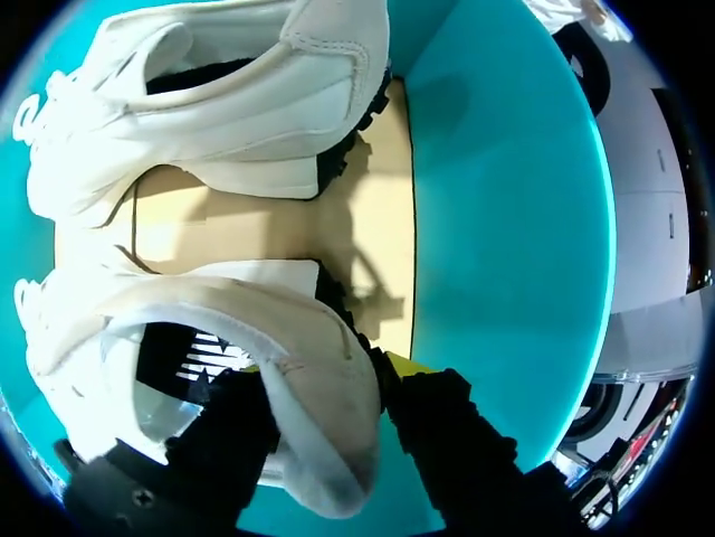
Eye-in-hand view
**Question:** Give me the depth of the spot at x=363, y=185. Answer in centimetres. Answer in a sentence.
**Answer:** The estimated depth of the spot at x=363, y=185 from the camera is 16 cm.

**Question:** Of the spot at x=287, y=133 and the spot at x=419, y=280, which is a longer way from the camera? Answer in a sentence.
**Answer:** From the camera's viewpoint, the farther of the spot at x=287, y=133 and the spot at x=419, y=280 is the spot at x=419, y=280.

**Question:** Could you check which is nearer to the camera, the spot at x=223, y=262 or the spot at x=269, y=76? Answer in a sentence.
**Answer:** From the camera's viewpoint, the closer of the spot at x=223, y=262 and the spot at x=269, y=76 is the spot at x=269, y=76.

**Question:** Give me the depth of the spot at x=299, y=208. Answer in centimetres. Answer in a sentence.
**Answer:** Looking through the camera, the spot at x=299, y=208 is about 15 cm away.

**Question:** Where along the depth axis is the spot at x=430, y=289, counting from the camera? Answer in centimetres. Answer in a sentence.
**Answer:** Along the camera's viewing axis, the spot at x=430, y=289 is 15 cm out.

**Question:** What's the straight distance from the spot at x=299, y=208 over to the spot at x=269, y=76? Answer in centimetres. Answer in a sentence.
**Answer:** The spot at x=269, y=76 lies at a distance from the spot at x=299, y=208 of about 10 cm.

